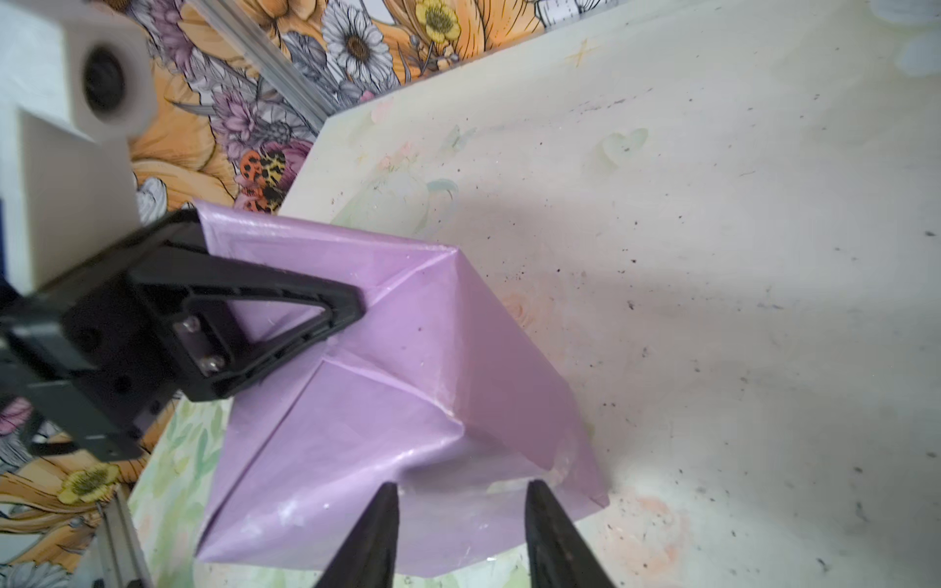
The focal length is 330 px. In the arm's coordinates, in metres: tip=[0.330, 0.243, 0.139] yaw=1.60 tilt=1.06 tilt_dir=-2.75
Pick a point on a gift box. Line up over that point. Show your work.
Gift box: pixel (429, 401)
Where the gripper would land: (504, 499)
Error right in the image ≈ -0.003 m
Error up in the image ≈ 0.025 m
Image right, in the arm's axes = (cos(yaw), sin(yaw)) = (cos(1.60), sin(1.60)) = (-0.029, 1.000)
Image up, in the arm's axes = (-sin(yaw), cos(yaw)) = (-1.000, -0.029)
Move = error right × image right + error up × image up = -0.003 × (-0.029, 1.000) + 0.025 × (-1.000, -0.029) = (-0.025, -0.004) m
Goal = tip + move = (0.330, 0.243) + (-0.025, -0.004) = (0.305, 0.239) m
Distance to move = √((-0.025)² + (-0.004)²) = 0.025 m
Lined up before moving (within 0.02 m)? 0.025 ≥ 0.02, so no
